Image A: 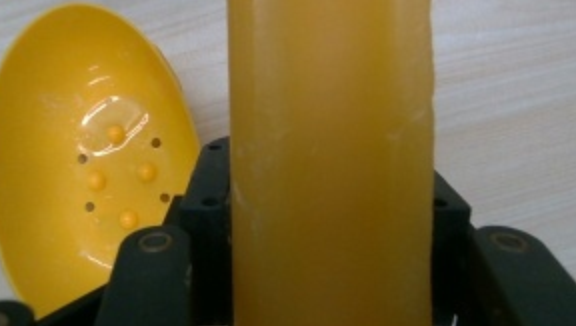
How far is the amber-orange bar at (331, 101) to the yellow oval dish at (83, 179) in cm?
About 15.5 centimetres
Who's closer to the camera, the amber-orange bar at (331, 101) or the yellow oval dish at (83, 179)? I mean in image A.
The amber-orange bar
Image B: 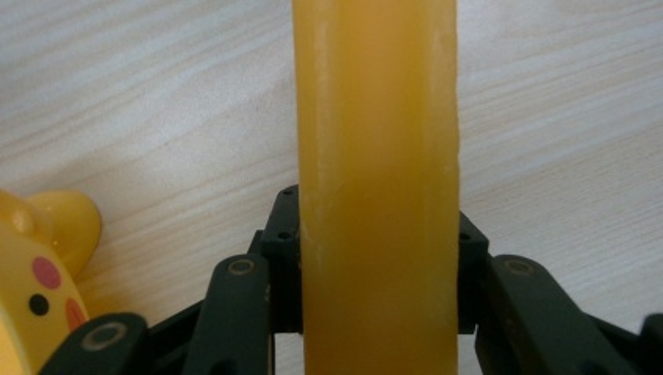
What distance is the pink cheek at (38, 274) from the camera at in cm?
About 9.1 centimetres
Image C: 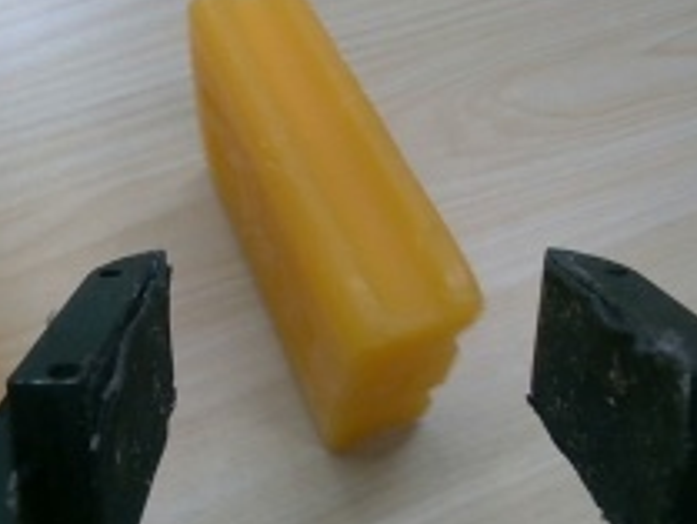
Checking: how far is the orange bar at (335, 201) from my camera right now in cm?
About 15.0 centimetres
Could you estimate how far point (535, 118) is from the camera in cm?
About 27.5 centimetres
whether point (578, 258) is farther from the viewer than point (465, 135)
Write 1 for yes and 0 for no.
0
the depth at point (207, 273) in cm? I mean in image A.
About 8.1 centimetres
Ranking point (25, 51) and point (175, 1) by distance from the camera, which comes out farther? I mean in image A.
Point (175, 1)
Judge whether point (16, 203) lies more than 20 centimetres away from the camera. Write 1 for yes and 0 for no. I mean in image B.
0
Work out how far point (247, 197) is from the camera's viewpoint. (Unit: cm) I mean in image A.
About 6.8 centimetres
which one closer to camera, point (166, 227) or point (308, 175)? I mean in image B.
Point (308, 175)
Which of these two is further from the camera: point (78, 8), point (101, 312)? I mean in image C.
Point (78, 8)
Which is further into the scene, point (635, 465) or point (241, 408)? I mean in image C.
Point (241, 408)
